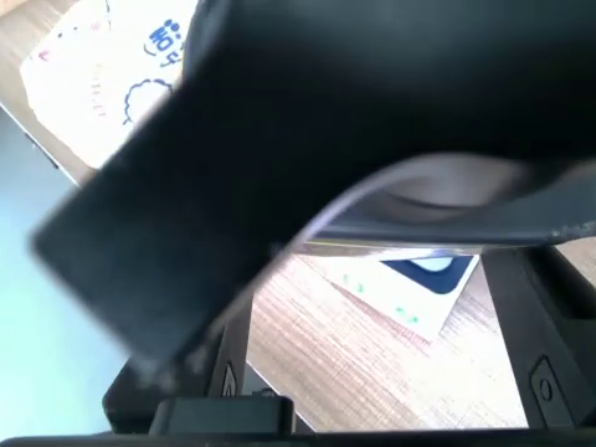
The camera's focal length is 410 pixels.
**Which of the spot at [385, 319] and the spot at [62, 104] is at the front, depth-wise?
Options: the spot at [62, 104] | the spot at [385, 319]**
the spot at [385, 319]

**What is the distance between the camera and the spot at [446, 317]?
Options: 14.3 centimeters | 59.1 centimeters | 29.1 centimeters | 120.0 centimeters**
29.1 centimeters

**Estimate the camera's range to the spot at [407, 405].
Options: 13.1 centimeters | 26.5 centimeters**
26.5 centimeters

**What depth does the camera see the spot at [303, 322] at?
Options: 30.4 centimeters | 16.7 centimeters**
30.4 centimeters

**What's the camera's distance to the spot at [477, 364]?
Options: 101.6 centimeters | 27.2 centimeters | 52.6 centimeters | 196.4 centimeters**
27.2 centimeters

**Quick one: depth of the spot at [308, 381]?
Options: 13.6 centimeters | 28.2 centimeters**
28.2 centimeters

